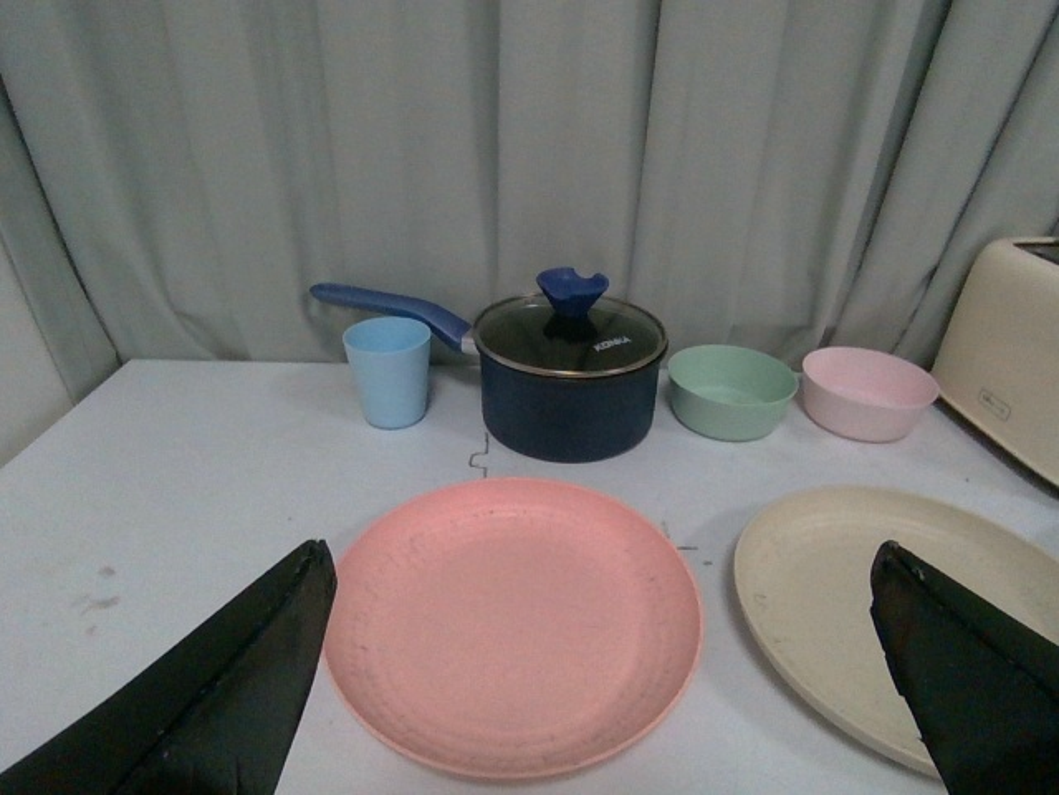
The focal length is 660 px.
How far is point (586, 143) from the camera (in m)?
0.574
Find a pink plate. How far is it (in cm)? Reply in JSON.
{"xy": [517, 625], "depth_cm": 42.1}
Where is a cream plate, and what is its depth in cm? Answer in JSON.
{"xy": [806, 550], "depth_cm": 46.8}
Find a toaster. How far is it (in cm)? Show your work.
Position in the image: (995, 371)
Opposite edges: (995, 242), (995, 441)
Size in the image = 441 - 242 = 199 px
Physical size ≈ 18.5 cm
Depth = focal length · physical size / size in the image = 660 · 18.5 / 199 = 61.4 cm
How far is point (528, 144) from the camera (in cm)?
57.2
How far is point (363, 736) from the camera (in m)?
0.355
